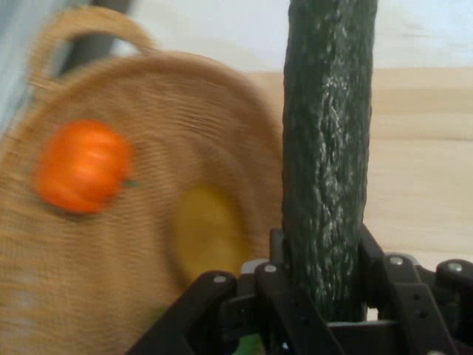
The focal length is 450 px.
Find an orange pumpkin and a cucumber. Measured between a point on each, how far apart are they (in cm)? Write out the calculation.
Orange pumpkin: at (84, 164), depth ≈ 34.8 cm
Cucumber: at (329, 55), depth ≈ 14.4 cm
Difference in the image plane ≈ 15.0 cm
Depth difference = 34.8 - 14.4 = 20.4 cm
Straight-line distance = √(difference in the image plane² + depth difference²) = √(15.0² + 20.4²) = 25.3 cm
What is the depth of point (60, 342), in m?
0.361
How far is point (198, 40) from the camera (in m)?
0.440
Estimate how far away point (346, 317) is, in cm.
14.6
